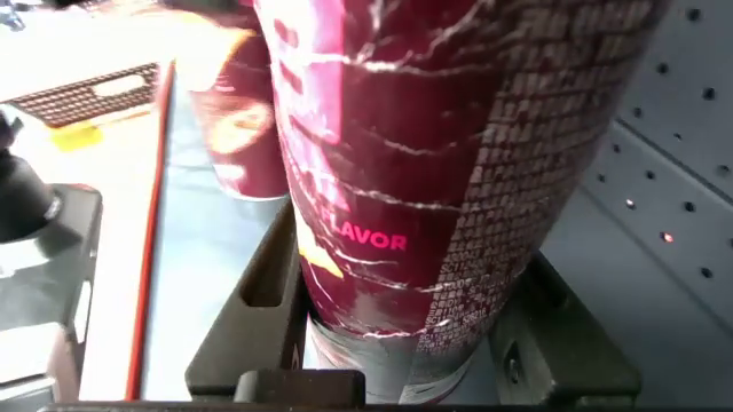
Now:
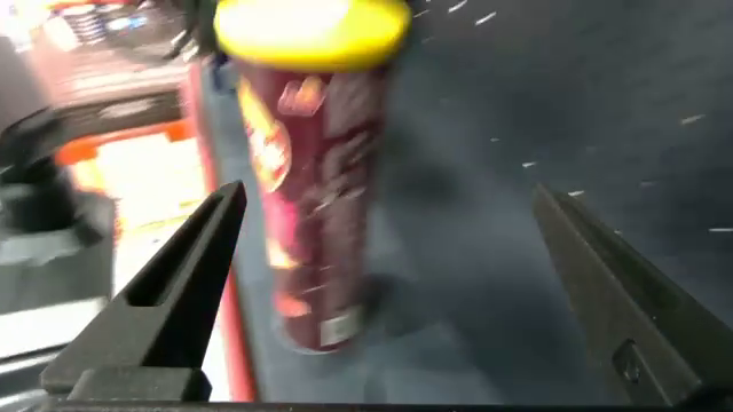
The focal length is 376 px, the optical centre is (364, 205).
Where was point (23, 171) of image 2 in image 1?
out of view
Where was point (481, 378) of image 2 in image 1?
out of view
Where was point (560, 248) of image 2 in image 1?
on the gripper
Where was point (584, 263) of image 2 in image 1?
on the gripper
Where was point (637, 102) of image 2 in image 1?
out of view
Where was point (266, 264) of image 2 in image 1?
hidden
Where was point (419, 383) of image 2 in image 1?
out of view
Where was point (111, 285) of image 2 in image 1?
[75, 303]
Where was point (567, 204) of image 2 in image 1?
on the gripper
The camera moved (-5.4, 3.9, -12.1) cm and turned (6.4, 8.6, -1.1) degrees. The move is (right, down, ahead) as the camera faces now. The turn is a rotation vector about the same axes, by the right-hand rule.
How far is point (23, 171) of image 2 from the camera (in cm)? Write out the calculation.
In image 1: out of view, so can't triangulate
Depth by eye: about 42.6 cm
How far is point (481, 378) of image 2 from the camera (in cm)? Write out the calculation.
In image 1: out of view, so can't triangulate
Depth by eye: about 25.7 cm
